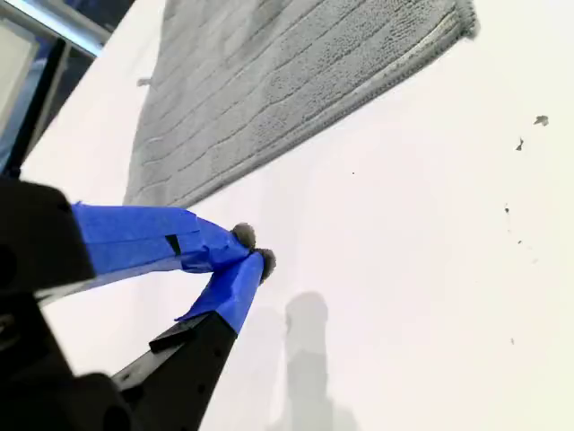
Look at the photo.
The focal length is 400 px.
Is distance camera to point (300,217) smaller than 10 cm? Yes or no?
=> no
What distance is point (343,149) from the camera at (cm)? Roughly is fine.
=> 15 cm
Work out how far point (482,70) is from point (331,358). Use cm. Roughly is fine.
=> 9 cm
Which sits in front relative to the camera, point (253,160) or point (436,288)?
=> point (436,288)
So how far away from us is point (331,358) in this picture (cm)? Roughly is fine.
=> 12 cm
Determine whether point (429,26) is positioned at a distance of less than 24 cm from the camera. Yes or no?
=> yes
Camera distance of point (482,70) (cm)? Roughly is fine.
=> 12 cm
